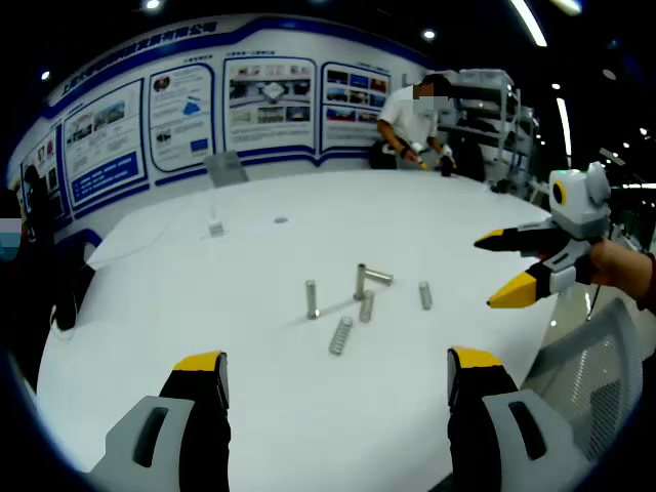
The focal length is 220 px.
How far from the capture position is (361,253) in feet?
1.407

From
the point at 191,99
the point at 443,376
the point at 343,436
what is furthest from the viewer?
the point at 191,99

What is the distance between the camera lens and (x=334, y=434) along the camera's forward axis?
0.149m

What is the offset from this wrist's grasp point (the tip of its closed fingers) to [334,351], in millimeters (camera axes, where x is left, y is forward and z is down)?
(2, 119, 58)

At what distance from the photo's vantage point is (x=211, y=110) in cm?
148.9

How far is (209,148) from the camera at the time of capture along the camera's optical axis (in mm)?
1681

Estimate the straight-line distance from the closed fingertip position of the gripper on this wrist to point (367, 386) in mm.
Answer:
121

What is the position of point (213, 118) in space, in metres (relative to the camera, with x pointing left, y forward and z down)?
(1.129, 1.543, -1.255)

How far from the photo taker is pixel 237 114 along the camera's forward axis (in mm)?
1637

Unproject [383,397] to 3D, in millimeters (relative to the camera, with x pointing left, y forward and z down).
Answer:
(-52, 183, 151)

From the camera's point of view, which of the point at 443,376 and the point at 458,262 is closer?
the point at 443,376

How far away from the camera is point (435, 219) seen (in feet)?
1.976

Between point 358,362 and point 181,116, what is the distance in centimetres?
230.4

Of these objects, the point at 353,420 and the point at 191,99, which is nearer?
the point at 353,420

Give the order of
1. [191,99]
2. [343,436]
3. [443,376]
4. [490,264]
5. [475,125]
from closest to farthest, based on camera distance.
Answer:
[343,436] → [443,376] → [490,264] → [191,99] → [475,125]

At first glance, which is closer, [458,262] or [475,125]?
[458,262]

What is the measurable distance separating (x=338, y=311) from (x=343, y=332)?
0.041 meters

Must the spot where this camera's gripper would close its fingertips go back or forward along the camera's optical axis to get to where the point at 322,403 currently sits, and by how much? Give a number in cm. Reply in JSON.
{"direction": "forward", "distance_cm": 6.3}

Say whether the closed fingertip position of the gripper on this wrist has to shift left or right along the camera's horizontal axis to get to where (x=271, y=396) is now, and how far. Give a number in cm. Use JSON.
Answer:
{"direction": "left", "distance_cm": 6.8}

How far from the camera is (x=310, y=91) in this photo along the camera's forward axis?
182.9 cm

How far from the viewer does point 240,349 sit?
0.230m

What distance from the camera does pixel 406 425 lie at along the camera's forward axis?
0.151 meters

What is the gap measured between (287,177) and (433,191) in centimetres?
72.9

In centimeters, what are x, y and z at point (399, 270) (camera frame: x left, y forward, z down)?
(-12.0, 38.0, 3.4)

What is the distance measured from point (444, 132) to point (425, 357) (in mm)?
3210

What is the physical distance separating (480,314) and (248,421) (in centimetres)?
34.5

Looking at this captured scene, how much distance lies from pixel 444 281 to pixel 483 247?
0.392 ft
